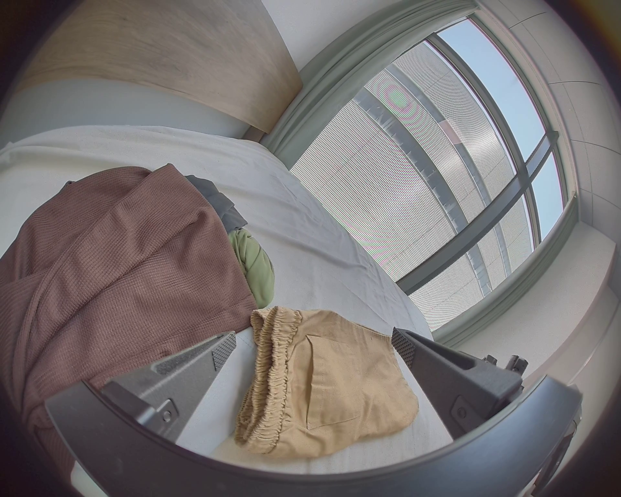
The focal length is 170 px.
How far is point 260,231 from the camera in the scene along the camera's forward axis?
0.366 meters

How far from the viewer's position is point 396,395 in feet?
1.003

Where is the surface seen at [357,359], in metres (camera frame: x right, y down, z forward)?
(0.088, 0.208, 0.276)

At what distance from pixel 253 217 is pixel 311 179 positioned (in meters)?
0.856

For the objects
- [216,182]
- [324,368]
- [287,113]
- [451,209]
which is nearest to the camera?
[324,368]

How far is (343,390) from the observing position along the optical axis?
0.188 metres

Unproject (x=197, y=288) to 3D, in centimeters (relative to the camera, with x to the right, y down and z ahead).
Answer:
(-11.6, 4.1, 15.1)

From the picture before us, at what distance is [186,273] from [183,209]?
7.6 centimetres

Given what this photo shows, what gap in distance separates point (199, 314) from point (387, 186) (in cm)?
124.4

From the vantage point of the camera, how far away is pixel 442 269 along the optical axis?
116.4cm

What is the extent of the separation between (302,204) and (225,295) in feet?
2.062

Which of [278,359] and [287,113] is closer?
[278,359]

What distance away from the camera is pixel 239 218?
0.266 meters

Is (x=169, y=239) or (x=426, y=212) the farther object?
(x=426, y=212)

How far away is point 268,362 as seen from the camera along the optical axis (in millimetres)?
137

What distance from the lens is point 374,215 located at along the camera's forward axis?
1176 mm

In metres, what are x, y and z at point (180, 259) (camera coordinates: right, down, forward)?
(-0.138, 0.011, 0.150)

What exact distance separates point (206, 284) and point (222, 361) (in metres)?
0.106

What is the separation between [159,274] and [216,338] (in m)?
0.109

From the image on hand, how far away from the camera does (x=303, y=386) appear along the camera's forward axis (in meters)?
0.162

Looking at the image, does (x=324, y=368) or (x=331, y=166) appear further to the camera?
(x=331, y=166)

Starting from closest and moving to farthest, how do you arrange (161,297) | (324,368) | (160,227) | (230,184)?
(161,297) < (160,227) < (324,368) < (230,184)

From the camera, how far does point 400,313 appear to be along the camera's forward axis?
77.8 cm
